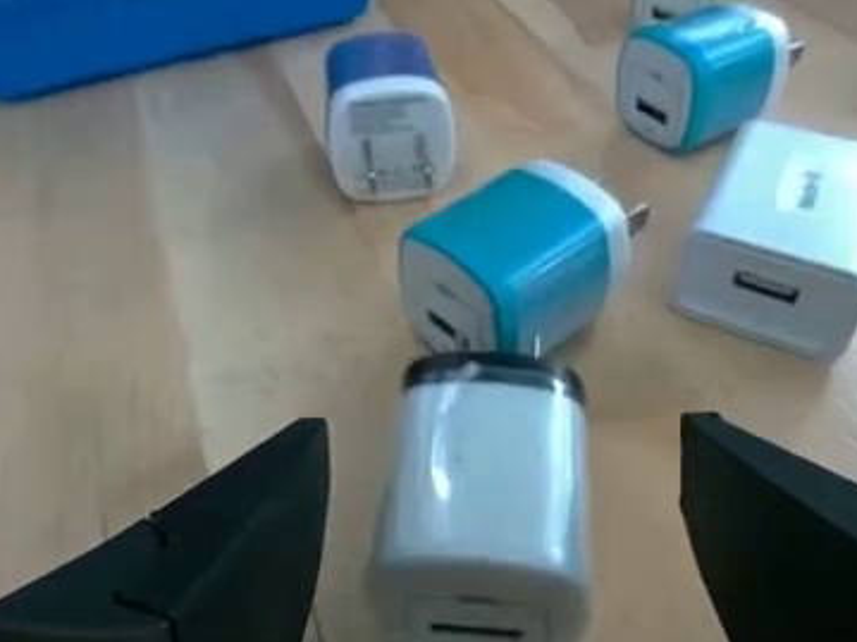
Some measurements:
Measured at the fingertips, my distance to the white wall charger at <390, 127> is 10.0 centimeters.
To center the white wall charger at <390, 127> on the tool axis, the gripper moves 2.4 centimeters to the left and 3.6 centimeters up.
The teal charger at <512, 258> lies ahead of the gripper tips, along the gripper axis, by 3.5 centimeters.
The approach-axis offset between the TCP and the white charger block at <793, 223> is 5.1 centimeters.
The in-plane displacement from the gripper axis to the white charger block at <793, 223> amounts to 5.6 centimeters to the right and 2.2 centimeters up.
